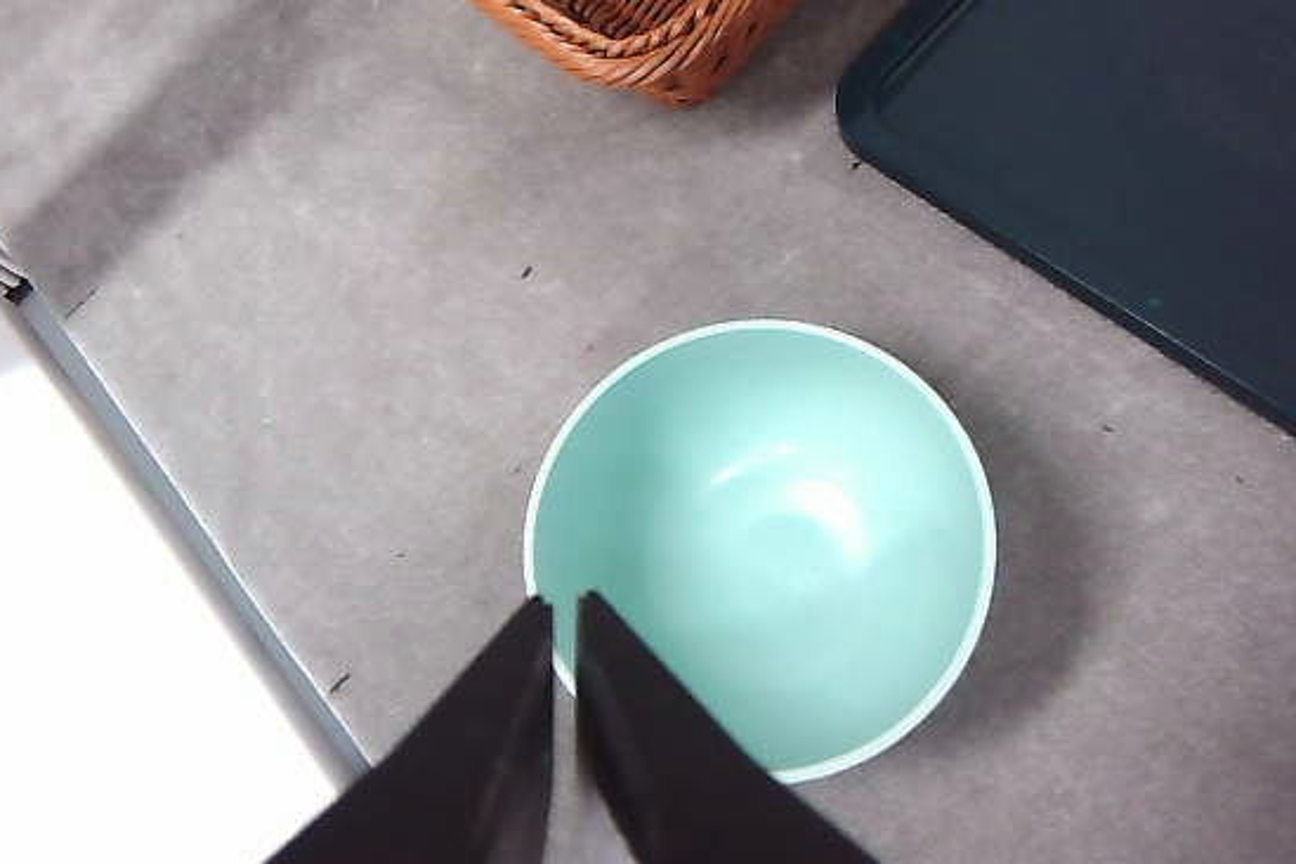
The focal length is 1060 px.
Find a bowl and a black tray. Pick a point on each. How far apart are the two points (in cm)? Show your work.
Bowl: pixel (768, 494), depth: about 32.4 cm
Black tray: pixel (1084, 88), depth: about 34.4 cm
Difference across the image: about 16.6 cm
Depth difference = 34.4 - 32.4 = 2.0 cm
Total distance = sqrt(difference across the image^2 + depth difference^2) = sqrt(16.6^2 + 2.0^2) = 16.7 cm
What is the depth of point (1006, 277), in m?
0.332
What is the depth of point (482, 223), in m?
0.410
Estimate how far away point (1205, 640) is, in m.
0.275
